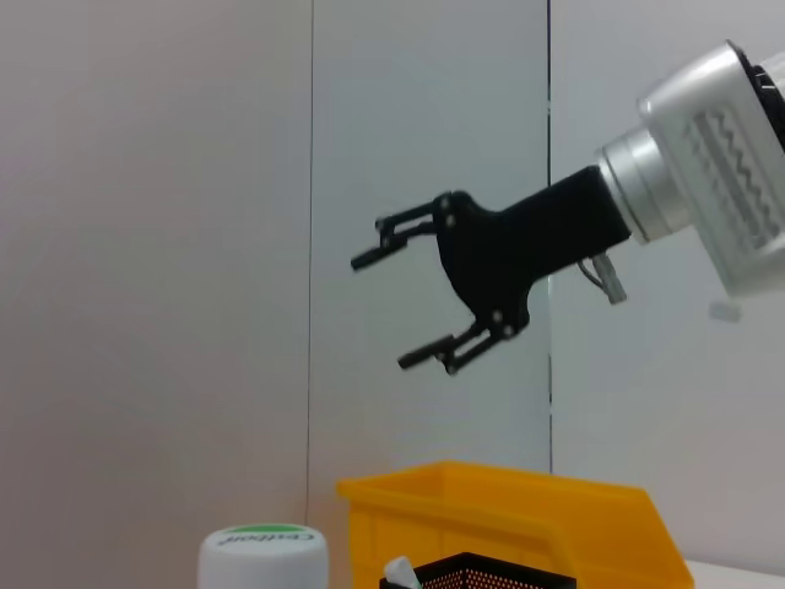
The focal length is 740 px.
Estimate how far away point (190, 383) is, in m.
0.524
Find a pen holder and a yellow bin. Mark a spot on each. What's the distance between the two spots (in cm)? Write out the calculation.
Pen holder: pixel (461, 571), depth ≈ 42.1 cm
Yellow bin: pixel (601, 534), depth ≈ 56.2 cm
Difference across the image ≈ 12.1 cm
Depth difference = 56.2 − 42.1 = 14.1 cm
Straight-line distance = √(difference across the image² + depth difference²) = √(12.1² + 14.1²) = 18.6 cm
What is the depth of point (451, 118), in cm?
77.4
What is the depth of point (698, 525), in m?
0.802
